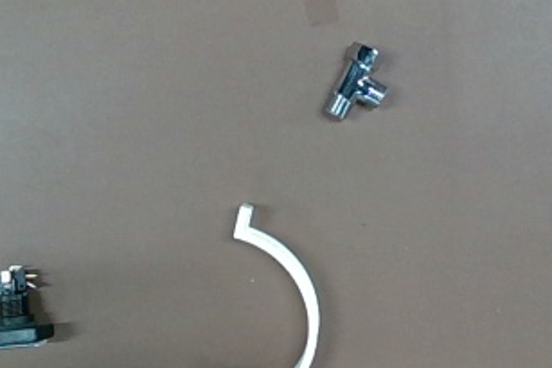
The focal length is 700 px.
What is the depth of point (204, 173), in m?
0.56
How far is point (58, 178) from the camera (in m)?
0.56
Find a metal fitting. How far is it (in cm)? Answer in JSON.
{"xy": [356, 87], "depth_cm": 53.2}
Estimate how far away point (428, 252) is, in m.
0.56
